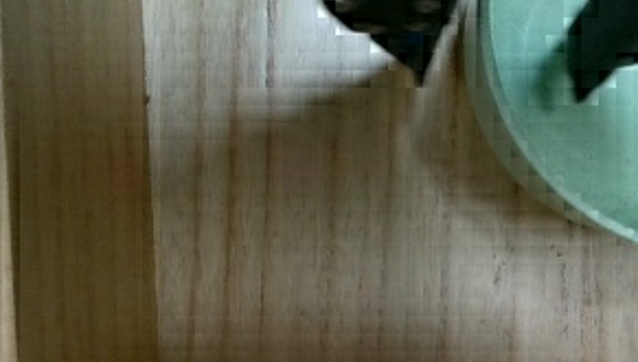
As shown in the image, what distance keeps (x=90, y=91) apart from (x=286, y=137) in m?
0.059

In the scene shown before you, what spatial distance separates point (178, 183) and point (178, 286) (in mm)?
30

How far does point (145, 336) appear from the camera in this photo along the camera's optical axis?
189 mm

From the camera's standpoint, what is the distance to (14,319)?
0.393ft

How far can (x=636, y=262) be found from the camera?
7.80 inches

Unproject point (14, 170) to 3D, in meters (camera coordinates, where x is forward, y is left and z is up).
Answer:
(0.124, 0.053, 0.002)

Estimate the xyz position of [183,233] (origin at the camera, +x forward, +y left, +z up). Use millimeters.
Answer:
(201, 40, -15)

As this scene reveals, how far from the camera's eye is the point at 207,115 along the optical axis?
0.666ft

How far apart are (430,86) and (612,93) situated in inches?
2.09

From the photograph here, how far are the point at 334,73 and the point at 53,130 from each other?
0.288ft

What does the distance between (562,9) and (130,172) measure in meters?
0.130

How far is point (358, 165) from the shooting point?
20.2cm

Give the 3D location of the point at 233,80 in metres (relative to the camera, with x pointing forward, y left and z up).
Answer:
(0.203, 0.025, 0.030)

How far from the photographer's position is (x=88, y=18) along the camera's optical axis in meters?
0.164

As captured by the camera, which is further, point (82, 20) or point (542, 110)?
point (542, 110)

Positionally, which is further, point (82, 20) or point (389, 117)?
point (389, 117)

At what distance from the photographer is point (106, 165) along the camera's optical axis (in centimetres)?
16.9

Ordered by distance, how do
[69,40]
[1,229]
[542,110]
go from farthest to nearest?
1. [542,110]
2. [69,40]
3. [1,229]

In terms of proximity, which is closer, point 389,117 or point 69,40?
point 69,40

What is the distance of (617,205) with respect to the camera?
0.188 m

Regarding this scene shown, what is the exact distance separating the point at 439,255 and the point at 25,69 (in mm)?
122

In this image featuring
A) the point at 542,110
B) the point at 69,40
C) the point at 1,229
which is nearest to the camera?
the point at 1,229

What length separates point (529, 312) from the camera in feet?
0.652
